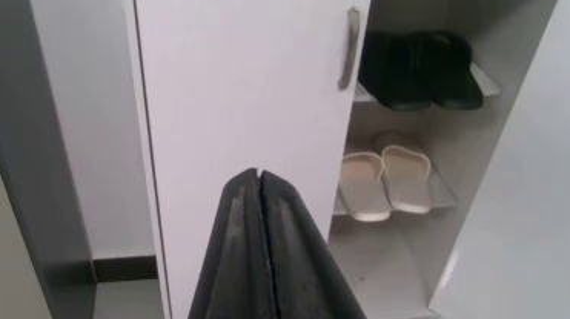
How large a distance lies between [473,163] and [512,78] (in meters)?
0.13

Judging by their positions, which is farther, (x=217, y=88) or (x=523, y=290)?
(x=523, y=290)

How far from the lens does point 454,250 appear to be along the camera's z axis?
2.612 ft

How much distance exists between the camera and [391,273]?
36.49 inches

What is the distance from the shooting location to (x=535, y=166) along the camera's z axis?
2.218 feet

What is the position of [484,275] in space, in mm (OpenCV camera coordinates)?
(296, 176, 782)

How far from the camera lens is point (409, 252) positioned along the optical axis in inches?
37.98

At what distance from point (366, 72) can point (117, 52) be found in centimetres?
37.2

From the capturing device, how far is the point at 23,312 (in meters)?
0.68

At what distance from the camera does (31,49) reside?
0.69m

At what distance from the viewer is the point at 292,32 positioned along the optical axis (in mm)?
528

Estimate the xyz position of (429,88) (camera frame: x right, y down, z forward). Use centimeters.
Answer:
(17.6, -8.7, 66.6)

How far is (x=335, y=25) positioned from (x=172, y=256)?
36.7 centimetres

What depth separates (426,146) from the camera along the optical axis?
0.89m

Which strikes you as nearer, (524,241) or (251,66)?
(251,66)

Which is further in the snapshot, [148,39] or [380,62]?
[380,62]

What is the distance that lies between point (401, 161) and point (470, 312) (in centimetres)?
26.4

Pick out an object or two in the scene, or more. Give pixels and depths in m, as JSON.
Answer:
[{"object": "shut door", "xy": [243, 95], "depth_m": 0.556}]
